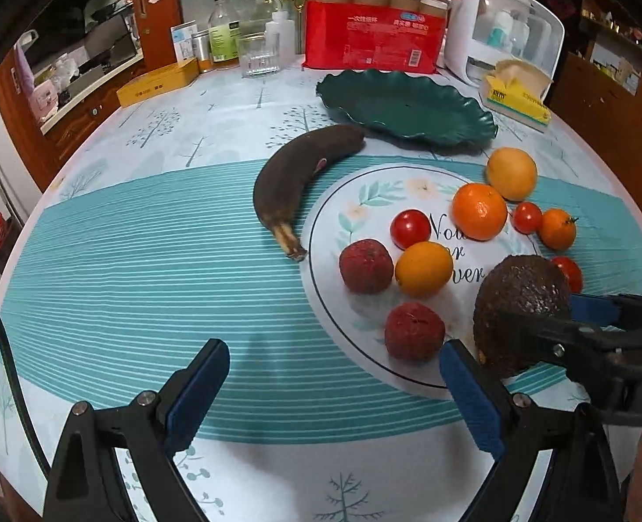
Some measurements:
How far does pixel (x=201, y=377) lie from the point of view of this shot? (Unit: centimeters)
8.5 cm.
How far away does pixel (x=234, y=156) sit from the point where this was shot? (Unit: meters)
0.246 m.
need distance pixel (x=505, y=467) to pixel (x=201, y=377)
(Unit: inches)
3.9 in.
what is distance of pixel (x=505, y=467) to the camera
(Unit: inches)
1.5 in.
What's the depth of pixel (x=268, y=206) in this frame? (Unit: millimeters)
171 mm.
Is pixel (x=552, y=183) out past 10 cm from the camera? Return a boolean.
True
